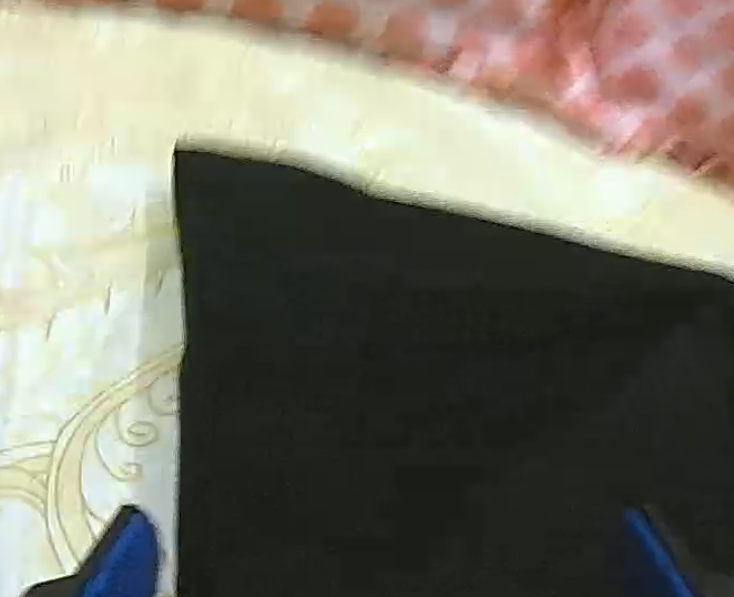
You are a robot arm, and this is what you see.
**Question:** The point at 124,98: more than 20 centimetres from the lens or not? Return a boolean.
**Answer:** True

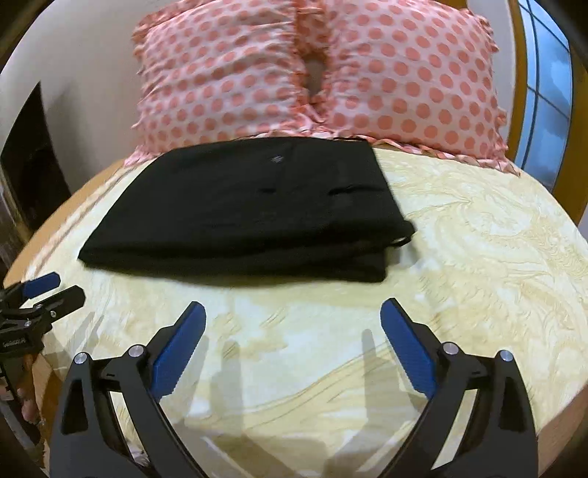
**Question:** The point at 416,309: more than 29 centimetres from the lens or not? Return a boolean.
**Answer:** False

